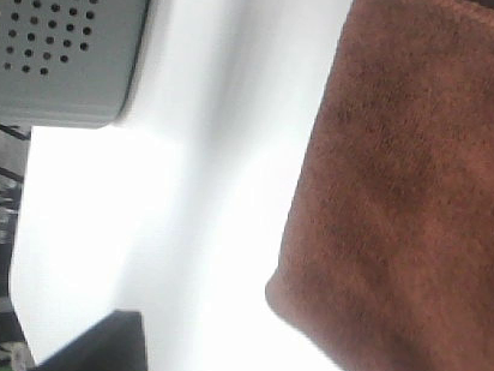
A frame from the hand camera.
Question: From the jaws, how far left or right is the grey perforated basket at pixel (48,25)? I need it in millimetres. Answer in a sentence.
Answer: The lateral move that lines the hand up with the grey perforated basket at pixel (48,25) is 152 millimetres left.

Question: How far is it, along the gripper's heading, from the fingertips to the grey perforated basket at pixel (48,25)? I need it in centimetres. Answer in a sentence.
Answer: Projected onto the approach axis, the distance from the fingertips to the grey perforated basket at pixel (48,25) comes to 24.3 centimetres.

